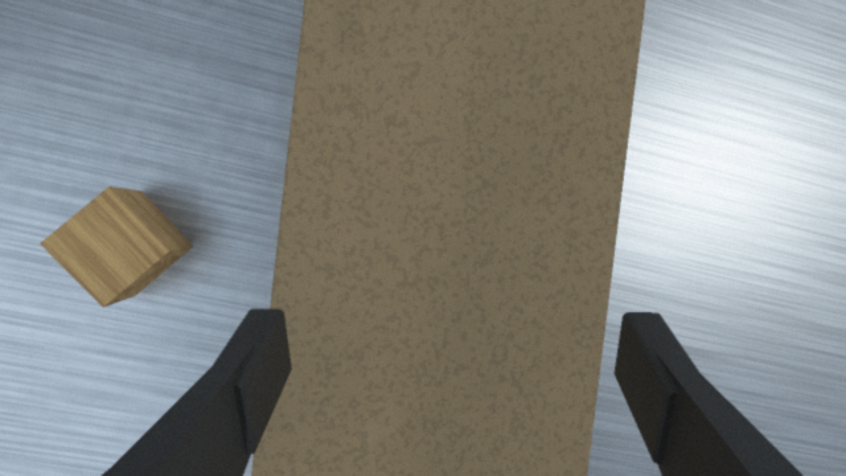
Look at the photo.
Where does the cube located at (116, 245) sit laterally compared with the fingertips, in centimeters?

left: 11.0 centimeters

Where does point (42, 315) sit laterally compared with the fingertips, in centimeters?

left: 15.1 centimeters

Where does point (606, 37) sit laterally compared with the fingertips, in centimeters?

right: 5.1 centimeters

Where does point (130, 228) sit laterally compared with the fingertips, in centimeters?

left: 10.6 centimeters

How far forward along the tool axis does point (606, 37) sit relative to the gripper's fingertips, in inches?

3.9 inches

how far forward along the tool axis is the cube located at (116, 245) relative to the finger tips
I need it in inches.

2.4 inches

